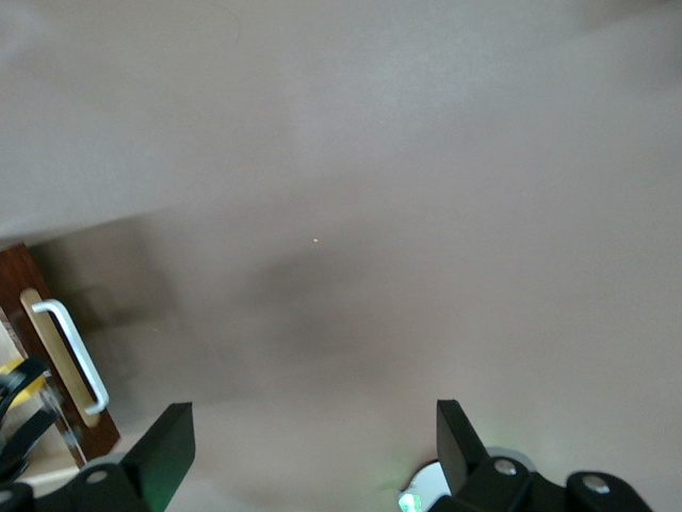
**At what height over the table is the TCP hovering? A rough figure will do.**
47 cm.

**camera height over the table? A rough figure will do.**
61 cm.

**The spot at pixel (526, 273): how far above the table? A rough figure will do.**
0 cm.

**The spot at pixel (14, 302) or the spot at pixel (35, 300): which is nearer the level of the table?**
The spot at pixel (35, 300).

